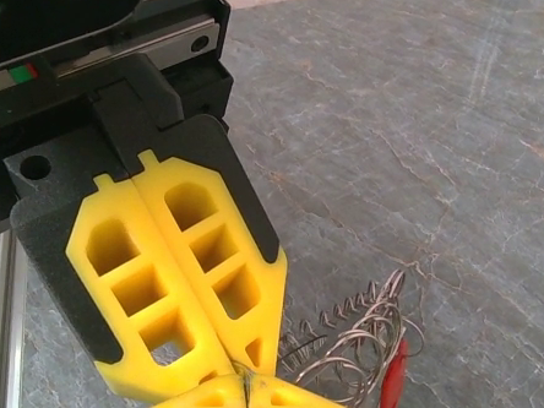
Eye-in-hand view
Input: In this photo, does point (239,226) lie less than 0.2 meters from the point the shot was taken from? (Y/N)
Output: Y
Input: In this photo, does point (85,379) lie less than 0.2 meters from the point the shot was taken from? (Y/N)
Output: N
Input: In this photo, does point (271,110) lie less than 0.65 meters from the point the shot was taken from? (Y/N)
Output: Y
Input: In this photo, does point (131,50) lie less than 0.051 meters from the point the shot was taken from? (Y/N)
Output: N
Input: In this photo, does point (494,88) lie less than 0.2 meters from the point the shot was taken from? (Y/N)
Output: N
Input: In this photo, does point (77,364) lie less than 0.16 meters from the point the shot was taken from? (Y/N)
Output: N
